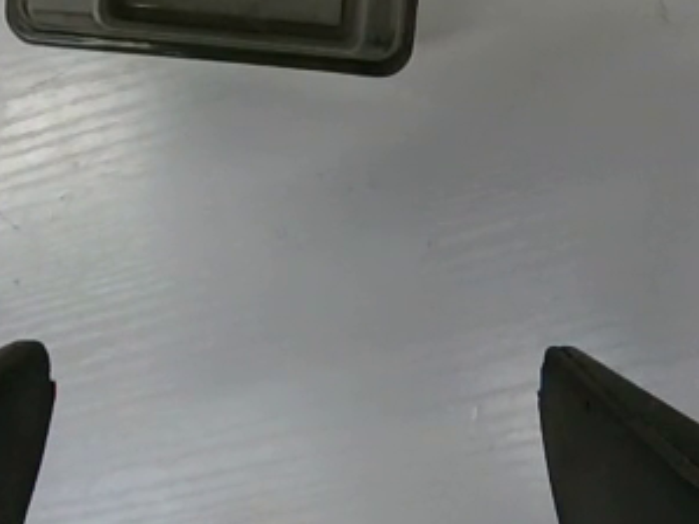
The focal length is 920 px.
Where in the image can you see the smoky grey box?
Answer:
column 213, row 47
